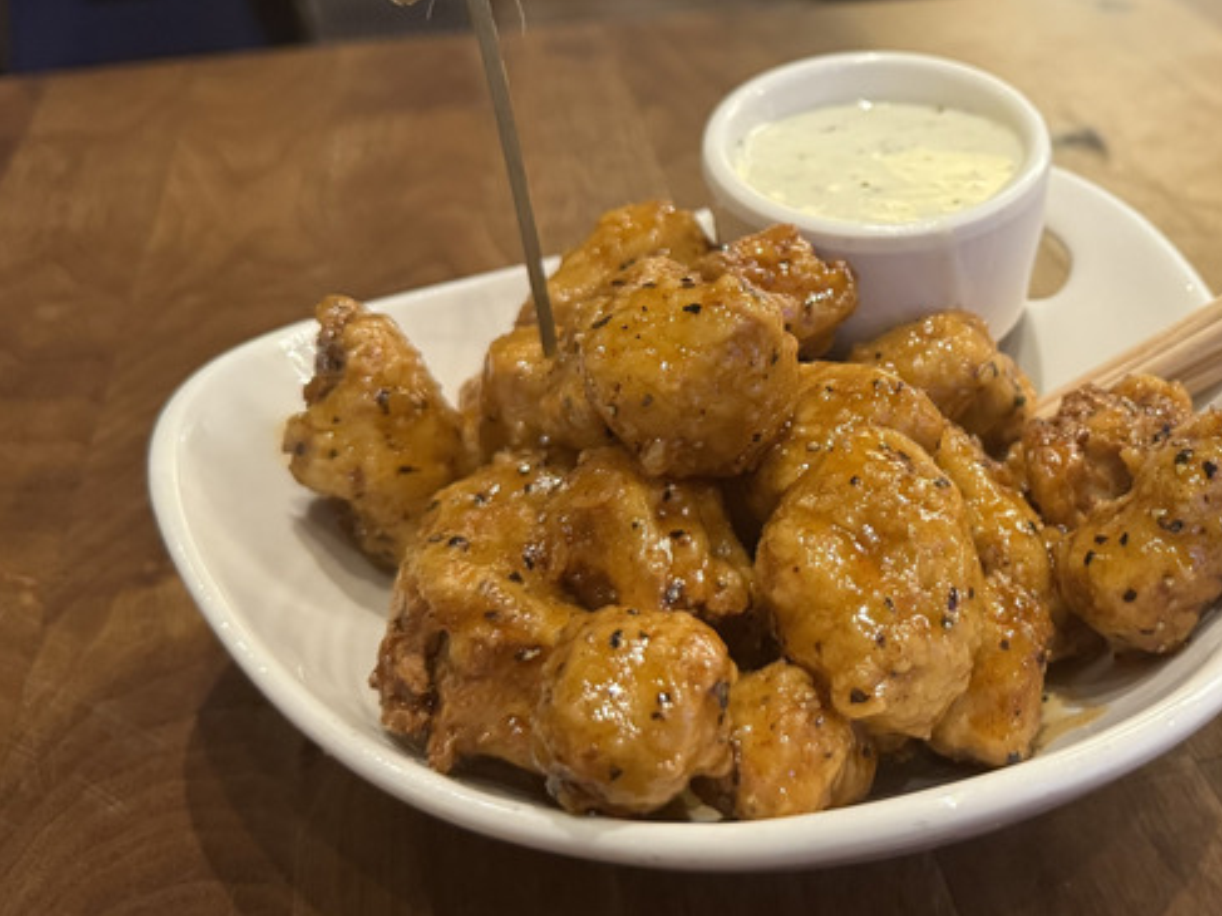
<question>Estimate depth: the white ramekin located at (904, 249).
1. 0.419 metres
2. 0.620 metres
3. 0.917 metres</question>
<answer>1</answer>
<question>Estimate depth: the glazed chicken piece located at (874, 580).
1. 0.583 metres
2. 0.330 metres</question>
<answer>2</answer>
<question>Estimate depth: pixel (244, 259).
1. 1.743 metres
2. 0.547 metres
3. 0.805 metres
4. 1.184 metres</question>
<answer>2</answer>
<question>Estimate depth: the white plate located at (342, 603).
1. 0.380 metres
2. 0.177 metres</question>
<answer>1</answer>
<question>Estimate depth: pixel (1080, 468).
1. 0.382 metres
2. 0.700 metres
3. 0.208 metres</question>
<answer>1</answer>
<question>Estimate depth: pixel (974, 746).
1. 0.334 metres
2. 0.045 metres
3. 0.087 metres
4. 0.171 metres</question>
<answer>1</answer>
